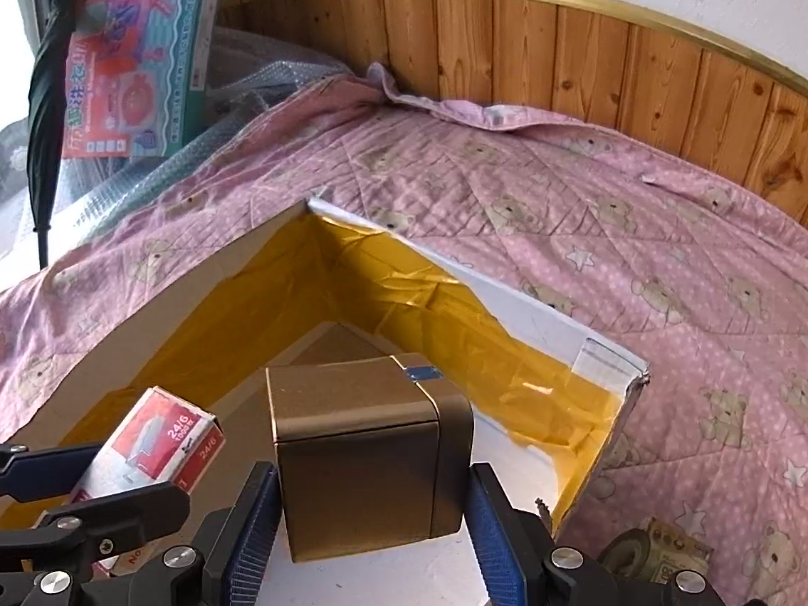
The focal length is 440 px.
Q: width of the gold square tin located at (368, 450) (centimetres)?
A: Around 4.9 centimetres, I'd say.
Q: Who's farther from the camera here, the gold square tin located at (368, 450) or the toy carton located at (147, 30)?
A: The toy carton, I'd say.
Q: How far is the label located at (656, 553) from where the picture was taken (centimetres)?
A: About 18.8 centimetres.
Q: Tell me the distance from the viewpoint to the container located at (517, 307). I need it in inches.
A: Looks like 7.9 inches.
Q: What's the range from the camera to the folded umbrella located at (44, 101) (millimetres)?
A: It's roughly 446 millimetres from the lens.
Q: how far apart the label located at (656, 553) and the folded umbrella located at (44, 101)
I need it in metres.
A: 0.867 metres
